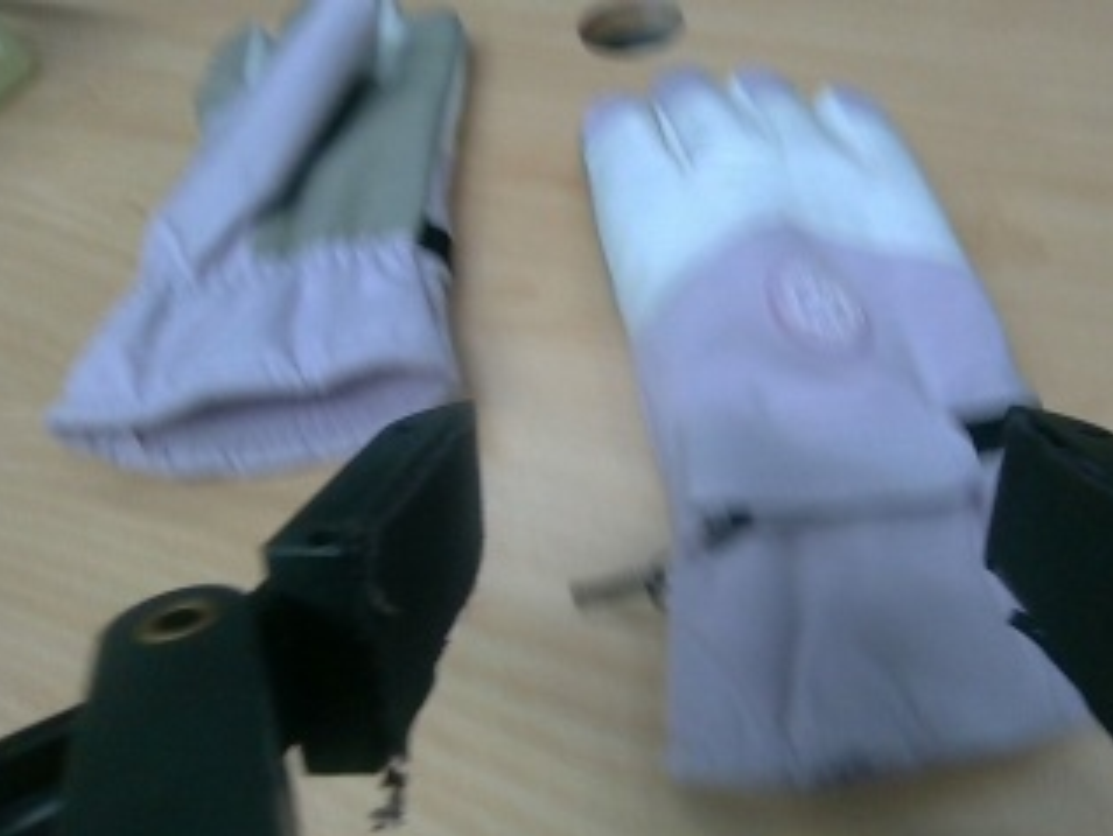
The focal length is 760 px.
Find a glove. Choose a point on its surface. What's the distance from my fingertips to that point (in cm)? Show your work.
Where the fingertips would meet: pixel (720, 463), depth ≈ 11.2 cm
Glove: pixel (824, 358), depth ≈ 19.7 cm
Forward = object depth - fingertip depth = 19.7 - 11.2 = 8.5 cm
Right of the fingertips ≈ 3.4 cm
Down from the fingertips ≈ -2.2 cm
Total distance = √(forward² + right² + down²) = √(8.5² + 3.4² + (-2.2)²) = 9.4 cm
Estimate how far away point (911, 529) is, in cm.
17.3
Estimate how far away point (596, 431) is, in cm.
23.3
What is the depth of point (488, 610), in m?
0.205
